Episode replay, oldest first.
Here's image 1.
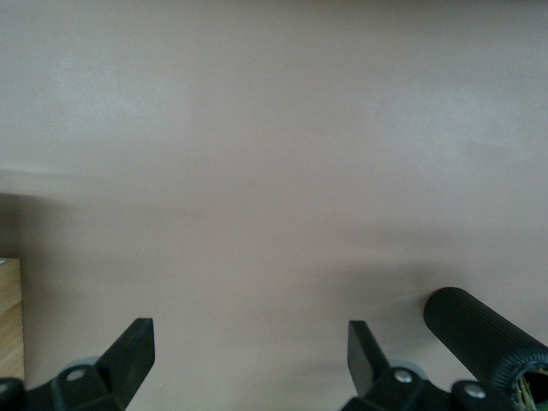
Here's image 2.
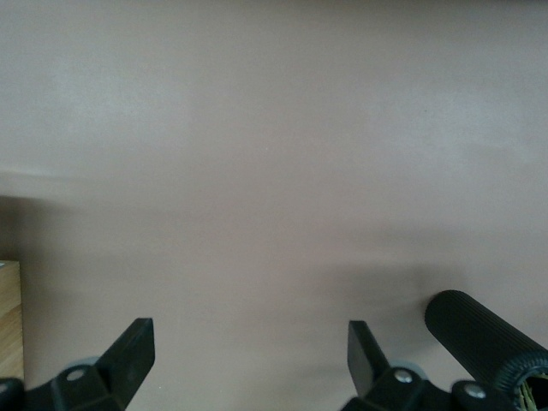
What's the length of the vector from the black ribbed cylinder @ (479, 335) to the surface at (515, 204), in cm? 25.0cm
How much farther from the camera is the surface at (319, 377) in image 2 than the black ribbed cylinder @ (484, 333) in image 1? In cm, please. 15.6cm
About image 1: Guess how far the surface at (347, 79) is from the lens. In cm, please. 52.4cm
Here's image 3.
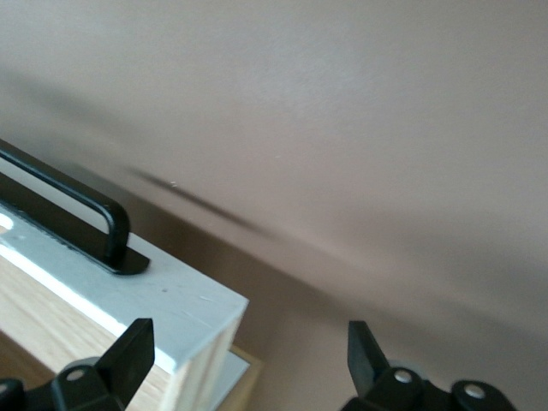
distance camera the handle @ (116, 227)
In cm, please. 19.2cm
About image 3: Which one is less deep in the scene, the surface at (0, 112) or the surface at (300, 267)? The surface at (300, 267)
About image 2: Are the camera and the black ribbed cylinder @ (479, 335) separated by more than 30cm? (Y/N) Y
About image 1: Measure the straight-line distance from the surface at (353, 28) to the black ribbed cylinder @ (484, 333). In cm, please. 48.6cm
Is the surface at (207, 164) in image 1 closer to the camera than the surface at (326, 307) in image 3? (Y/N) N
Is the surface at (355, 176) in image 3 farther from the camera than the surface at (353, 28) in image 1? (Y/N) N
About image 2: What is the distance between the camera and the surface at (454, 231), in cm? 57.2cm
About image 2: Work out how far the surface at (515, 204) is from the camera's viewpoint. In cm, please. 56.9cm
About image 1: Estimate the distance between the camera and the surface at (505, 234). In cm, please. 58.2cm
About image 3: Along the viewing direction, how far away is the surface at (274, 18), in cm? 29.4cm
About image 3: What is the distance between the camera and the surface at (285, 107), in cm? 30.4cm
